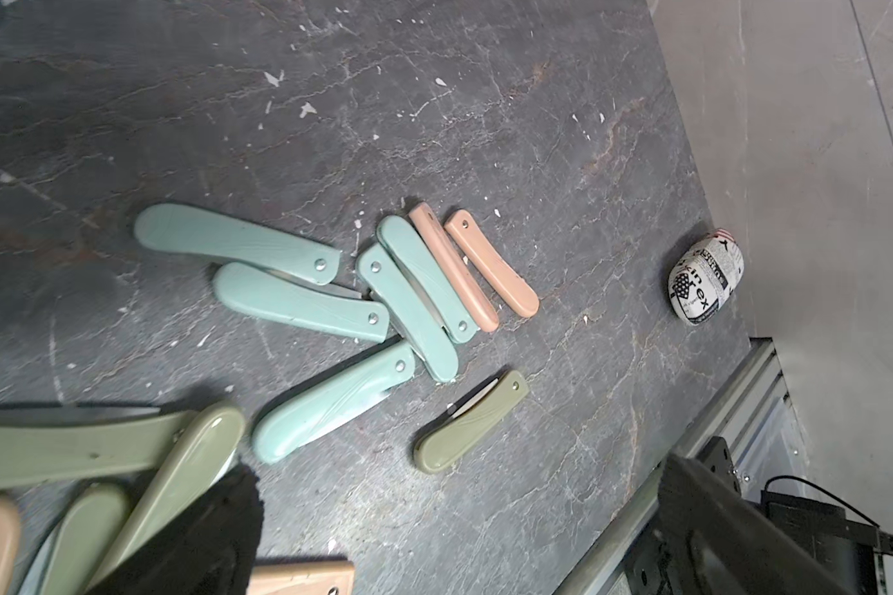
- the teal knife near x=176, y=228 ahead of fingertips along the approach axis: 130 millimeters
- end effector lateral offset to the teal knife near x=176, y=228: left: 141 millimeters
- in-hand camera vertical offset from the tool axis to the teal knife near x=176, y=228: up: 1 millimeter
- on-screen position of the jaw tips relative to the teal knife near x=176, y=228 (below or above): below
